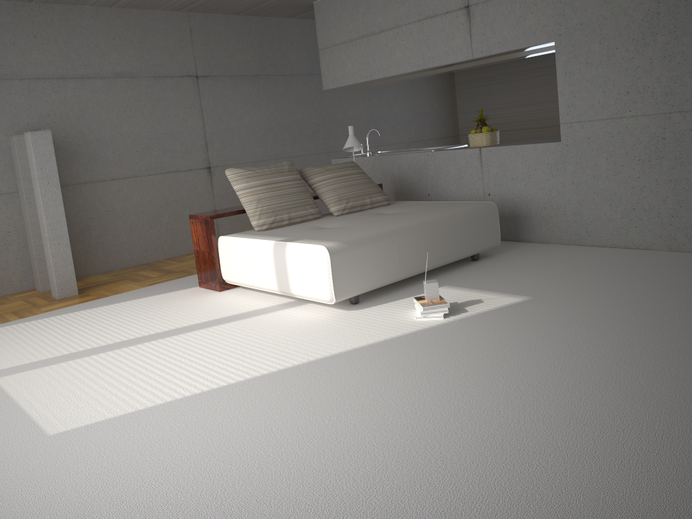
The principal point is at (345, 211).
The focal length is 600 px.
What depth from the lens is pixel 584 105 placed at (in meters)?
5.54

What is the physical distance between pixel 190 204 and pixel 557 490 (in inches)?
259

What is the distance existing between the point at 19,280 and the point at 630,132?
6404 millimetres

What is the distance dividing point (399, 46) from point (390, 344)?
4438 mm

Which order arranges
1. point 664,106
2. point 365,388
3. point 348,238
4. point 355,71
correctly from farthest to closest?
point 355,71, point 664,106, point 348,238, point 365,388

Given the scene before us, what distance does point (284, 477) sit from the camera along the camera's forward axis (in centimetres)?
231

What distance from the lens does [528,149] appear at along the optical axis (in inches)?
238

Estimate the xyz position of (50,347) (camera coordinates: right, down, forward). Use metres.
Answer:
(-2.16, 0.99, 4.37)

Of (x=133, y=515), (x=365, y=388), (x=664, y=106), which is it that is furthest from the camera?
(x=664, y=106)

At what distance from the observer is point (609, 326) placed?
11.6 ft

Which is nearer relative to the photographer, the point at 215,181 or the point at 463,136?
the point at 215,181

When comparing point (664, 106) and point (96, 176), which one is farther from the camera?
point (96, 176)

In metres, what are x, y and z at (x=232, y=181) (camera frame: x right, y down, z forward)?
(-1.06, -0.28, 5.61)

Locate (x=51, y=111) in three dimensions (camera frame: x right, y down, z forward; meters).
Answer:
(-3.34, -1.13, 6.76)

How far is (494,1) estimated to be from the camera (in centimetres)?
606

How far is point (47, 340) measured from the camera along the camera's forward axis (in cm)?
455

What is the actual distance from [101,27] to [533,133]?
711 centimetres

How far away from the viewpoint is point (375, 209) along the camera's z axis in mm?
6130

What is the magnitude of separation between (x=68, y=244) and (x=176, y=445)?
3972 millimetres

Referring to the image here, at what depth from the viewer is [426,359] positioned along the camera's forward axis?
3.34m

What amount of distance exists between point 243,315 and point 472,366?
2090 mm

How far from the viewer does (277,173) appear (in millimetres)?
5794

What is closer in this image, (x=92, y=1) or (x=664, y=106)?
(x=664, y=106)
